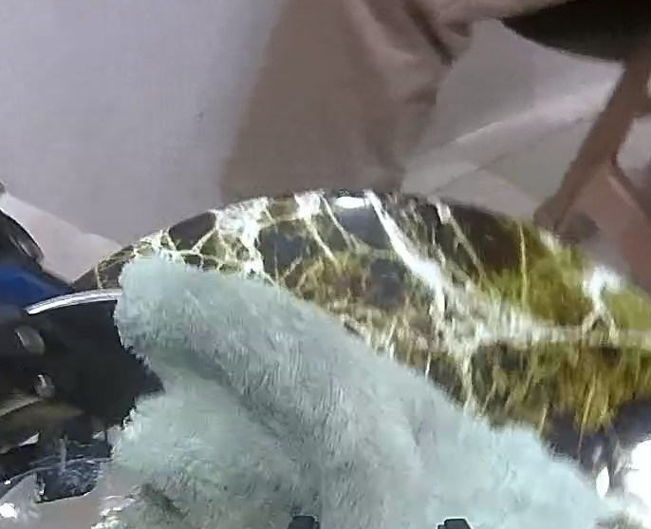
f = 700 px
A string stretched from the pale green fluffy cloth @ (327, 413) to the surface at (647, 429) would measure 145 mm.
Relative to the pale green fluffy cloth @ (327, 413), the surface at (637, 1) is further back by 481 mm.
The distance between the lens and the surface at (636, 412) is 231 mm.
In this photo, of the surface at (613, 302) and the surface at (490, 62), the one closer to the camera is the surface at (613, 302).
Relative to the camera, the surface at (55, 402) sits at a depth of 161 mm.
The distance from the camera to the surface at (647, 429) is 226 mm.
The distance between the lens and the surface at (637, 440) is 224 mm.
